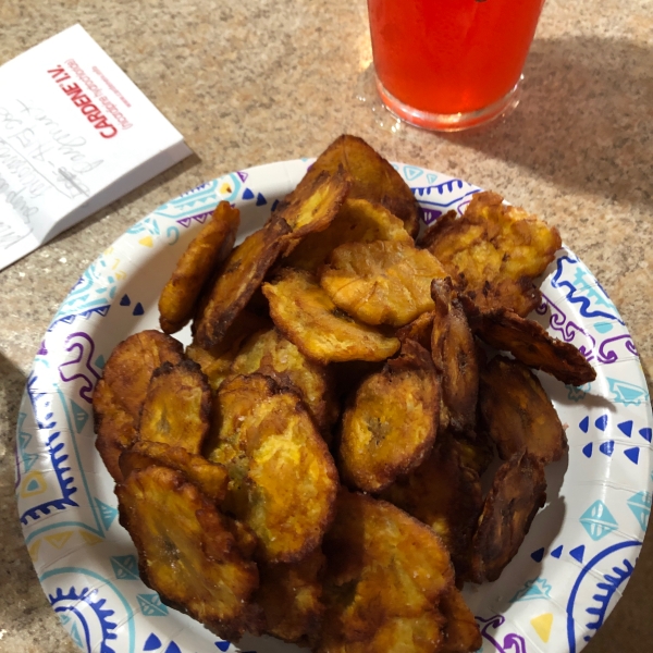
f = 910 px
will need to grip the tostones pile, how wide is it
(Unit: cm) Format: JSON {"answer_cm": 19.1}
What's the range from the camera to the tostones pile, in cm? Format: JSON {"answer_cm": 35.1}
Estimate the real-world distance between the tostones pile at (337, 415) and the fried plantain slice at (272, 467). (Unit: cm) Format: JSON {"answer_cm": 3.8}
How long would the fried plantain slice at (272, 467) be if I held it up to a ruler, in cm? Format: JSON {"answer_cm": 6.9}
